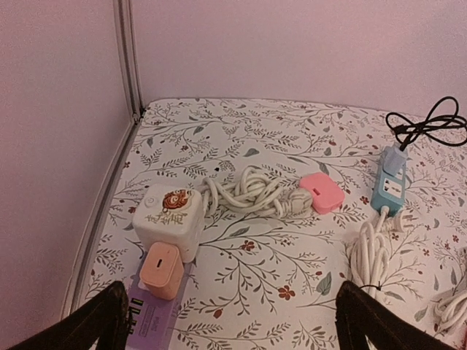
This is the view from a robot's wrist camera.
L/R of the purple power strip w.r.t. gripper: left
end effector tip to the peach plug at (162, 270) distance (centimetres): 12.4
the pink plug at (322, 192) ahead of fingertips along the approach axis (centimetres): 24.2
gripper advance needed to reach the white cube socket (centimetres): 11.6
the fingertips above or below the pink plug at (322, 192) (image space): below
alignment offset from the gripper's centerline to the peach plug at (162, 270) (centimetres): left: 6.0, then down: 7.3
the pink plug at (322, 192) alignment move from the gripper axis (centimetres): right: 13.2, then down: 8.9
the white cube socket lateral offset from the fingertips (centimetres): left: 5.6
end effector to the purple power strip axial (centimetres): 5.7
